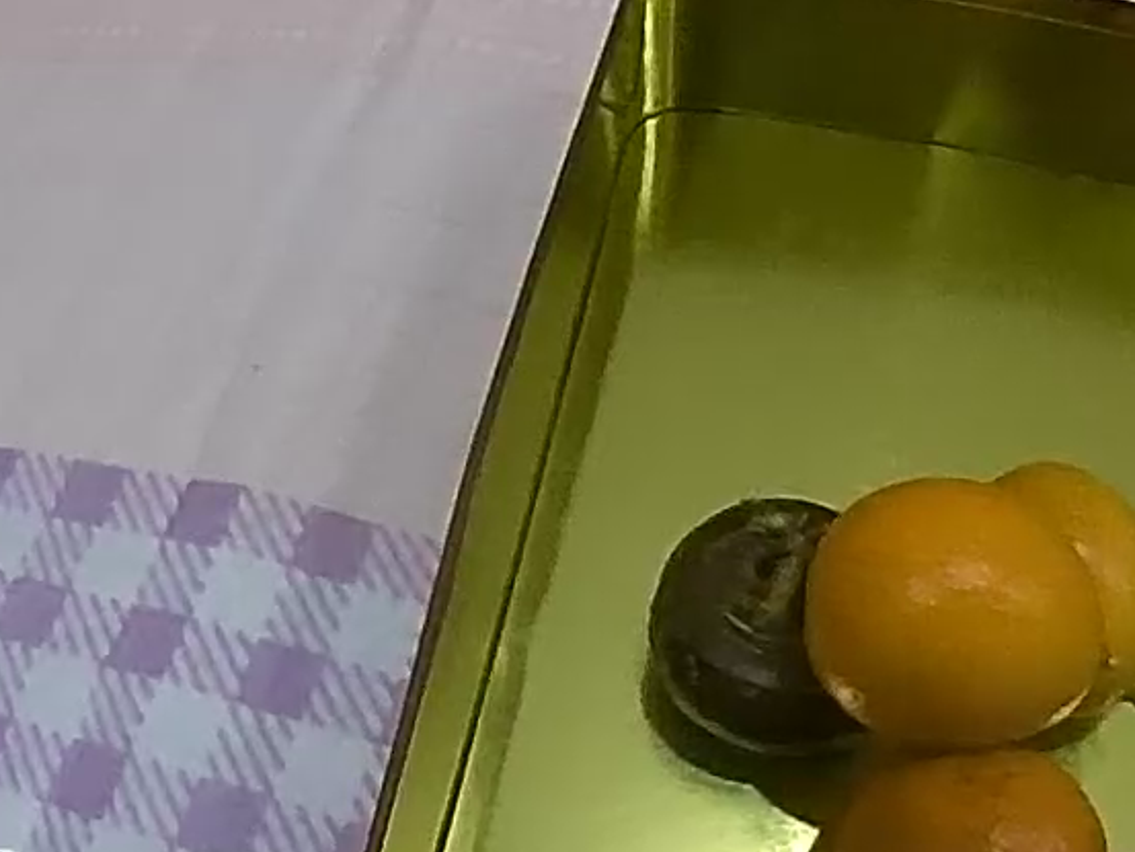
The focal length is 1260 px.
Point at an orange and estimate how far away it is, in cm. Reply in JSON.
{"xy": [951, 623], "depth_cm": 14.7}
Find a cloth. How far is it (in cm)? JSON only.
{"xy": [27, 483], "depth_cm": 23.2}
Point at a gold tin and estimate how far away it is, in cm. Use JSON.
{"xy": [871, 224], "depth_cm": 24.3}
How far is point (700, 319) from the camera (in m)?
0.23
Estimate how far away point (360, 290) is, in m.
0.25
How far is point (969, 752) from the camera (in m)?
0.16
